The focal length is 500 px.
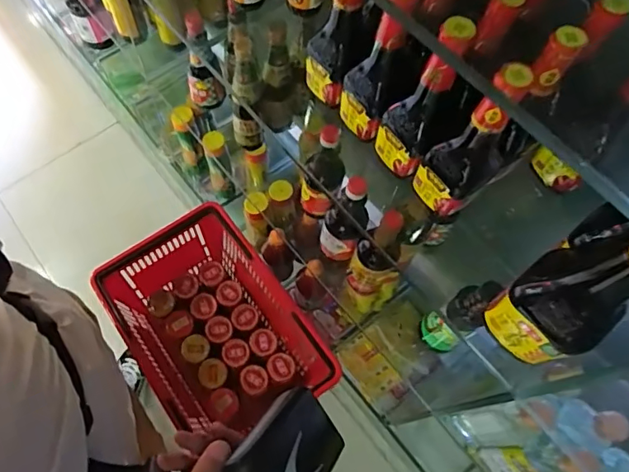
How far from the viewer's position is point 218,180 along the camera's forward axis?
130.3cm

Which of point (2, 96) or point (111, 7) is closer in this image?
point (111, 7)

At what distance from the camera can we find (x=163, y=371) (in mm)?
1145

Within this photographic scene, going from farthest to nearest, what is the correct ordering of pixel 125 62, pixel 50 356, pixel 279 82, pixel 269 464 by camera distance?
1. pixel 125 62
2. pixel 279 82
3. pixel 50 356
4. pixel 269 464

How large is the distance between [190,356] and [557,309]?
2.923 ft

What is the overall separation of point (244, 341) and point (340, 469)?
4.902 ft

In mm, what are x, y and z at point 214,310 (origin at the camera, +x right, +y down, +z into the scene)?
(-248, 182, 1219)

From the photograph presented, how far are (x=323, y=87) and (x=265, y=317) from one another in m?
0.689

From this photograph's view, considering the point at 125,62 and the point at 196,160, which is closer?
the point at 196,160

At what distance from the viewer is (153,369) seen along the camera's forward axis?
3.795 feet

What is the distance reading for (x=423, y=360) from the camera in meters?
1.446

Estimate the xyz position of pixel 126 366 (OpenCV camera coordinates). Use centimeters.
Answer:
(-59.4, 41.2, 154.8)

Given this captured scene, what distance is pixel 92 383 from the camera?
53.9cm

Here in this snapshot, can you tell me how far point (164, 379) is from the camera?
1.141m

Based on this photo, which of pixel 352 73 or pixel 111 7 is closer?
pixel 352 73

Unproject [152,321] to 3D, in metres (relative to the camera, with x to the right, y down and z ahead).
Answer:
(-0.402, 0.210, 1.216)

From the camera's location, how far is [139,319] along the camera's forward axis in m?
1.178

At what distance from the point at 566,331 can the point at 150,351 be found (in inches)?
36.59

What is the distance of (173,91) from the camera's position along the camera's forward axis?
5.063 ft

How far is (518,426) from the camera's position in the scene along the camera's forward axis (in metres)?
0.703

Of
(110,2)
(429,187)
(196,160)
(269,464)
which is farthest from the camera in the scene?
(196,160)

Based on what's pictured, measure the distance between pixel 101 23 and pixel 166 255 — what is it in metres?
0.781

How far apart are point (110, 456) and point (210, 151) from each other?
786 mm
